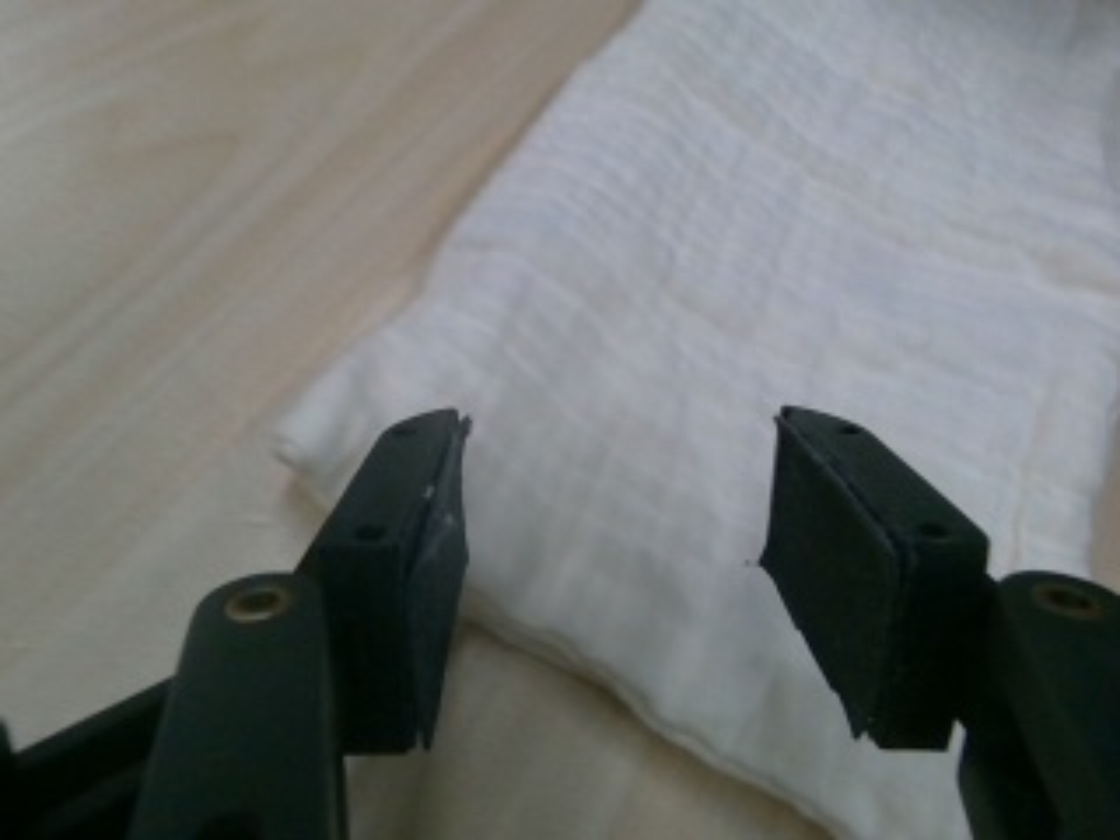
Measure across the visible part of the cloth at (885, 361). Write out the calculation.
Actual size ~ 13.9 cm
Opposite edges: (523, 144), (1096, 488)
Size in pixels = sqrt((1096 - 523)**2 + (488 - 144)**2) = 668 px
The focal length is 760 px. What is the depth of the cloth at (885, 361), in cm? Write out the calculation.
Distance = focal length * actual size / size in pixels = 760 * 13.9 / 668 = 15.8 cm
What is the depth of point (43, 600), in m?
0.11
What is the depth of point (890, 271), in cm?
17.1
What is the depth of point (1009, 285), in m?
0.18
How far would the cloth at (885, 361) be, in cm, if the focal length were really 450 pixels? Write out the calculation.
Distance = focal length * actual size / size in pixels = 450 * 13.9 / 668 = 9.4 cm
